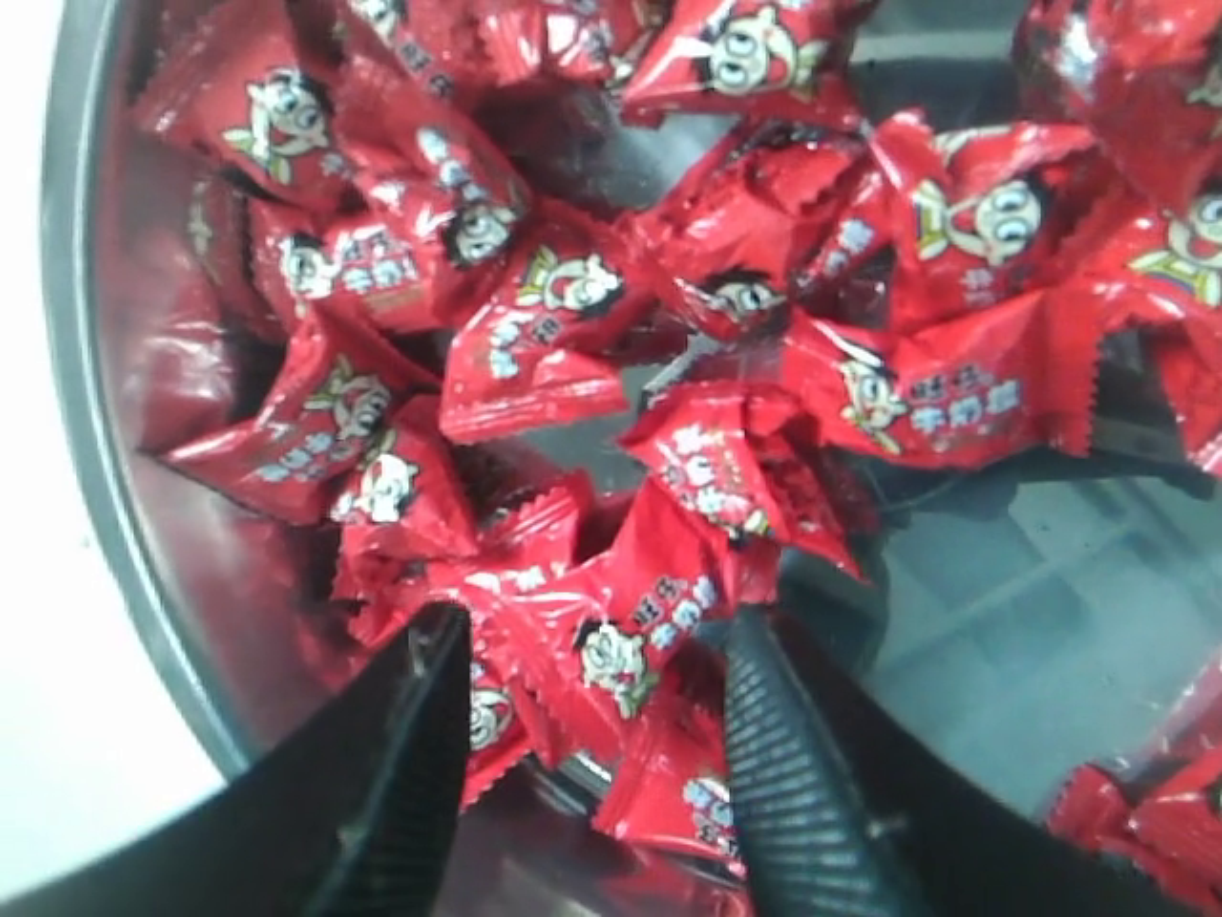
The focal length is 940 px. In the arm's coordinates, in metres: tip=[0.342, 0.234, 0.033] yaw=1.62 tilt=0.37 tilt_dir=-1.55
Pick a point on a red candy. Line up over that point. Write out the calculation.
Red candy: at (621, 640)
Where the gripper would land: (661, 581)
Error right in the picture ~ -0.003 m
Error up in the picture ~ -0.009 m
Picture right, in the arm's axes = (cos(yaw), sin(yaw)) = (cos(1.62), sin(1.62)) = (-0.049, 0.999)
Picture up, in the arm's axes = (-sin(yaw), cos(yaw)) = (-0.999, -0.049)
Move = error right * picture right + error up * picture up = -0.003 * (-0.049, 0.999) + (-0.009) * (-0.999, -0.049) = (0.009, -0.003) m
Target = tip + move = (0.342, 0.234) + (0.009, -0.003) = (0.351, 0.231) m
Length of the move = sqrt(0.009**2 + (-0.003)**2) = 0.009 m
Lined up already (within 0.02 m)? 0.009 < 0.02, so yes
